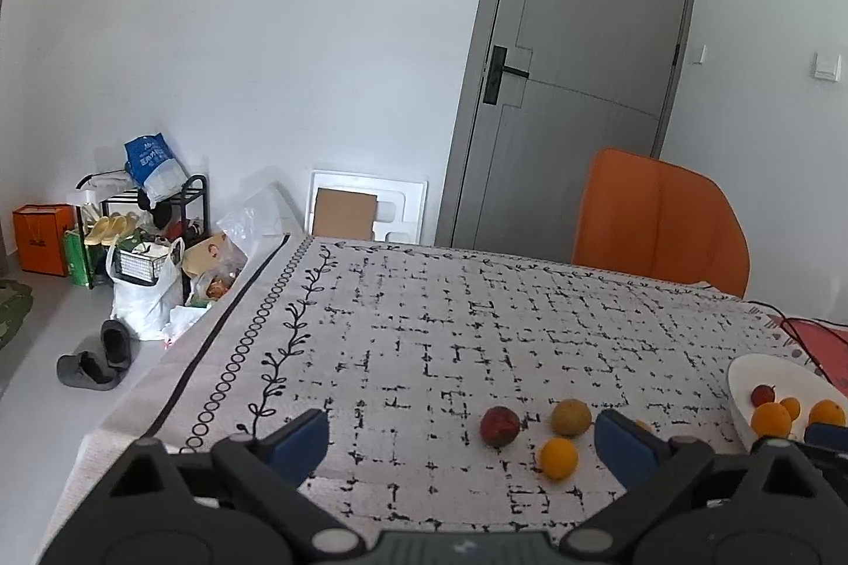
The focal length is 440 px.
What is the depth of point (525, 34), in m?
1.41
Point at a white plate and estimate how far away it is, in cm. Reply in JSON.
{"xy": [751, 370], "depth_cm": 35.1}
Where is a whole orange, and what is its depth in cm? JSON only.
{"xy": [826, 412], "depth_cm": 29.7}
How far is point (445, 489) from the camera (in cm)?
23.0
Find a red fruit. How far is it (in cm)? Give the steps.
Pixel: (498, 425)
Edge pixels: (490, 445), (508, 408)
Apparent size = sqrt((508 - 490)^2 + (445 - 408)^2) = 41 px
True size ≈ 2.6 cm
Depth = focal length * true size / apparent size = 440 * 2.6 / 41 = 27.9 cm
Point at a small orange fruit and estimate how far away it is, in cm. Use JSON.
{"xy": [560, 454], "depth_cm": 24.7}
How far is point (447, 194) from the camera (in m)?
1.71
